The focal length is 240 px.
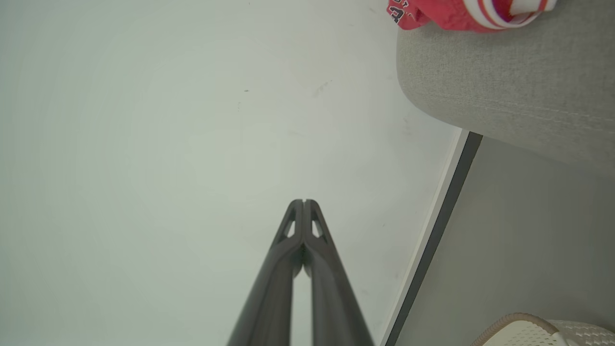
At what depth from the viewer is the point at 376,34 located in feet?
1.592

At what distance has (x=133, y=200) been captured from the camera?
24.41 inches

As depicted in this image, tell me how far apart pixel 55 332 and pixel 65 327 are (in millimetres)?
69

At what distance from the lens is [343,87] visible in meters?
0.527

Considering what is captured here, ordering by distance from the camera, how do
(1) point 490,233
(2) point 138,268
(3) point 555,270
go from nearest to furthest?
1. (3) point 555,270
2. (1) point 490,233
3. (2) point 138,268

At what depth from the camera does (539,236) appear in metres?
0.446

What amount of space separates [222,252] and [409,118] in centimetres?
63.9

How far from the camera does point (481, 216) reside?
0.593 meters

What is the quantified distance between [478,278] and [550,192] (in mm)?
270

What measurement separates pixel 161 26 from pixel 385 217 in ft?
2.311

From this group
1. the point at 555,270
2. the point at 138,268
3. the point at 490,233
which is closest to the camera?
the point at 555,270

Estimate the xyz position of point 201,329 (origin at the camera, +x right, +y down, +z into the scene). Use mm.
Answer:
(-383, 508, 845)

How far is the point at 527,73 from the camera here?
16.2 cm

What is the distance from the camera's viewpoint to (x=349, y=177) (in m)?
0.620

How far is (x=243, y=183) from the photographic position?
24.16 inches

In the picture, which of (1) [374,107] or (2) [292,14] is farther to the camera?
(1) [374,107]

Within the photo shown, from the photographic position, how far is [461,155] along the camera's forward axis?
600mm

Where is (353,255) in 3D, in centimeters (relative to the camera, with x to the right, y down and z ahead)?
(15.2, 20.0, 73.0)

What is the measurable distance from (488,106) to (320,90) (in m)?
0.374

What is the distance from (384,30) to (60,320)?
138.3 centimetres

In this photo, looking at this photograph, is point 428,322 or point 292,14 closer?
point 292,14

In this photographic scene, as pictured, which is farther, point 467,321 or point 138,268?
point 138,268

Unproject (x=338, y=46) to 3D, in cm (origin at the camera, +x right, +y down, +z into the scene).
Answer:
(7.2, -31.4, 49.3)
